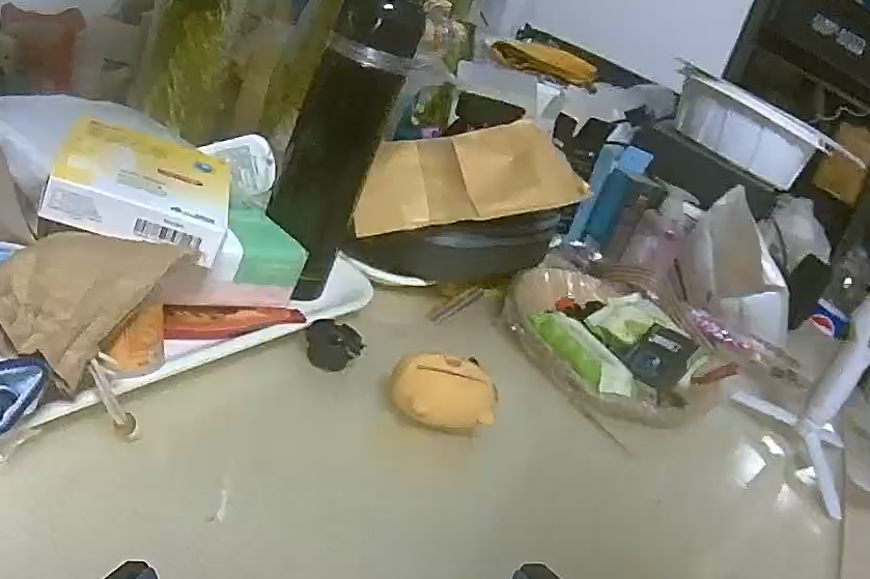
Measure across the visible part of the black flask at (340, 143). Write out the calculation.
Real size ~ 5.9 cm
Edge pixels: (294, 127), (373, 156)
Size in pixels = sqrt((373 - 294)**2 + (156 - 127)**2) = 84 px
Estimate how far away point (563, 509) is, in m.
0.47
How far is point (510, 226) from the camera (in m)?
0.66
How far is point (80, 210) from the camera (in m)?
0.41
